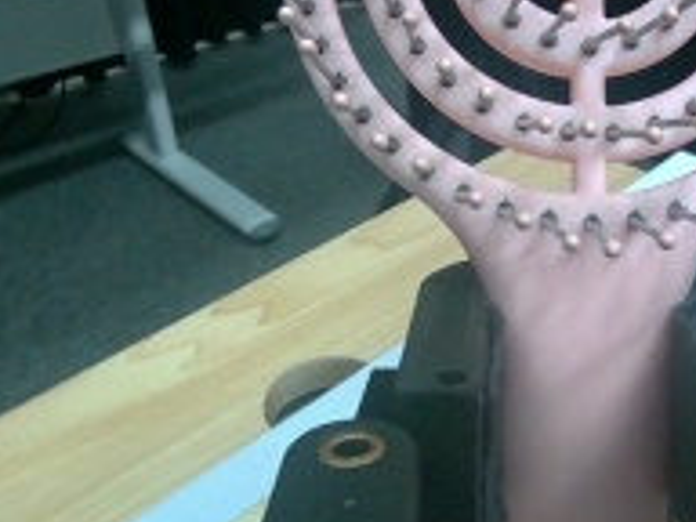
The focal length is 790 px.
At what distance from the camera does the spot at column 668, row 342 appear?
Answer: The spot at column 668, row 342 appears at a camera distance of 8.7cm.
Need depth of the pink hairbrush at column 589, row 393 from the camera.
Answer: The pink hairbrush at column 589, row 393 has a depth from the camera of 8.8cm.
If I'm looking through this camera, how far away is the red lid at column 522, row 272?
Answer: I don't see the red lid anywhere in the frame.
If I'm looking through this camera, how far away is the spot at column 563, row 415?
Answer: The distance from the camera to the spot at column 563, row 415 is 8.9cm.
